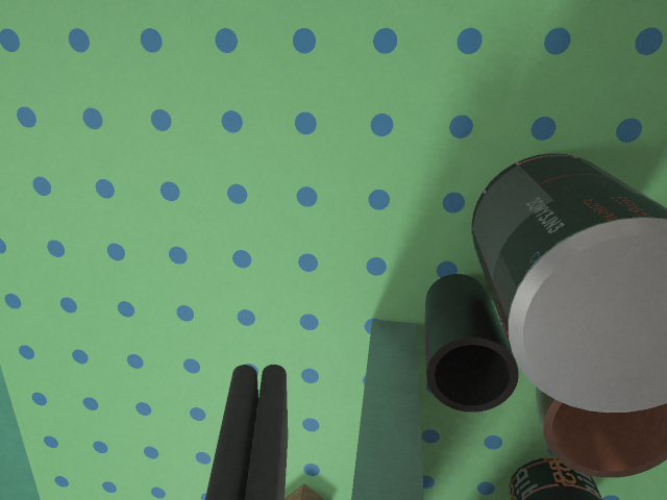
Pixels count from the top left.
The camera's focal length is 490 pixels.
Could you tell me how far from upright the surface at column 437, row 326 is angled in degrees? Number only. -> 1
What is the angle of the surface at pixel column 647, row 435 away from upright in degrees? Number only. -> 4
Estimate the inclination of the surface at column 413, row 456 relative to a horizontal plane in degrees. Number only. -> 90
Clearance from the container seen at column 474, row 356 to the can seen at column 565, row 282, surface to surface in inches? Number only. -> 0.3
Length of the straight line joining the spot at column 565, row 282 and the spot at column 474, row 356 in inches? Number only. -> 4.3
